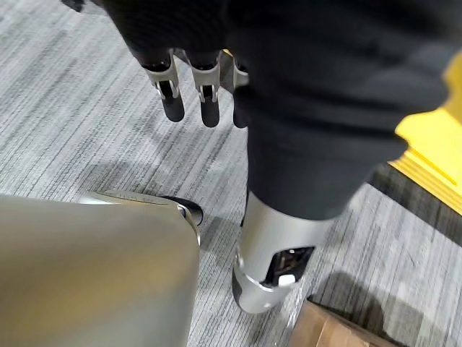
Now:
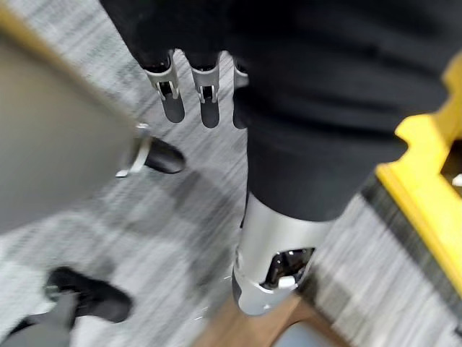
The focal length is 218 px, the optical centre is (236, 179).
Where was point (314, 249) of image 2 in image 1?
on the gripper
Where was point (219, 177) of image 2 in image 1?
hidden
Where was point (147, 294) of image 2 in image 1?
out of view
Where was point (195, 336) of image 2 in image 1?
out of view
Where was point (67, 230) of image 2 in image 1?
hidden
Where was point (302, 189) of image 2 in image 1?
on the gripper
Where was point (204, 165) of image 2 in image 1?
[225, 216]
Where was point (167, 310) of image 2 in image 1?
out of view
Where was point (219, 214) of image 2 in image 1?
hidden
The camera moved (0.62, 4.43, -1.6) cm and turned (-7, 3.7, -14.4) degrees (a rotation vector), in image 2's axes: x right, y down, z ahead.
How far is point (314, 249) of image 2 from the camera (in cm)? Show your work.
Match in image 1: it moves with the camera, so can't triangulate
Estimated depth ≈ 8.6 cm
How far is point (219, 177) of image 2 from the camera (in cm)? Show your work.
Match in image 1: hidden, so can't triangulate
Estimated depth ≈ 55.5 cm
